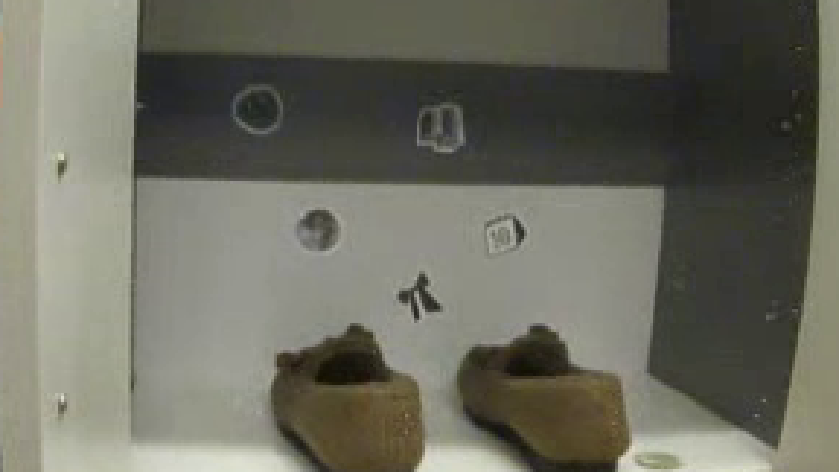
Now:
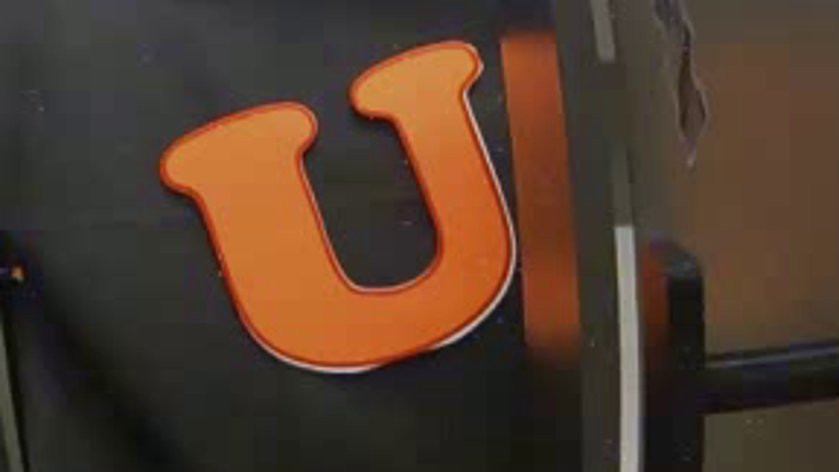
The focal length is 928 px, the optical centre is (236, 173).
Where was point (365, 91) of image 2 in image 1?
hidden
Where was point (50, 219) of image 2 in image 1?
out of view
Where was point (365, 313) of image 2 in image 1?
hidden
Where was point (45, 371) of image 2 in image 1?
out of view
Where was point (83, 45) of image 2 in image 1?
out of view
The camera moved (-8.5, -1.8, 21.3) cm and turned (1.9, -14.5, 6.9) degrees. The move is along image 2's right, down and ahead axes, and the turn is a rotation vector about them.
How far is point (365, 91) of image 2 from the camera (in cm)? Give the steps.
In image 1: hidden, so can't triangulate
Depth by eye: about 87.6 cm
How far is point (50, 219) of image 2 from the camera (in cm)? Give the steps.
In image 1: out of view, so can't triangulate
Depth by eye: about 96.0 cm
